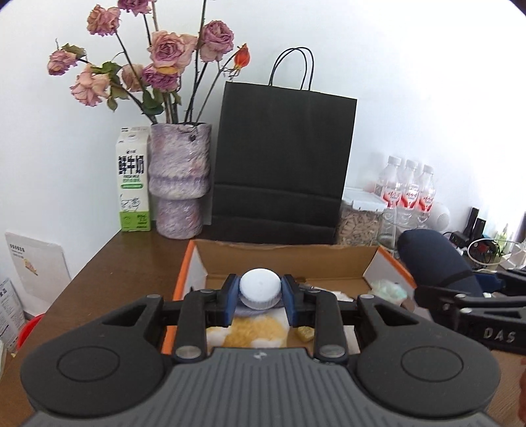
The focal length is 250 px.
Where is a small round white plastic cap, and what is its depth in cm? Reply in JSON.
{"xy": [259, 292], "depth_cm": 14.2}
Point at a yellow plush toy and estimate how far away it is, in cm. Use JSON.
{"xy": [256, 333], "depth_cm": 22.7}
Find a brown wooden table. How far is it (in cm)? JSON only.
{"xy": [108, 272], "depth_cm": 36.2}
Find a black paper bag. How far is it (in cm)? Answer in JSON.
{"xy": [282, 164], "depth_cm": 45.2}
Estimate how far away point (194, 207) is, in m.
0.499
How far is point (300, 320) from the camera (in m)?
0.100
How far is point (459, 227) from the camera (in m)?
0.634
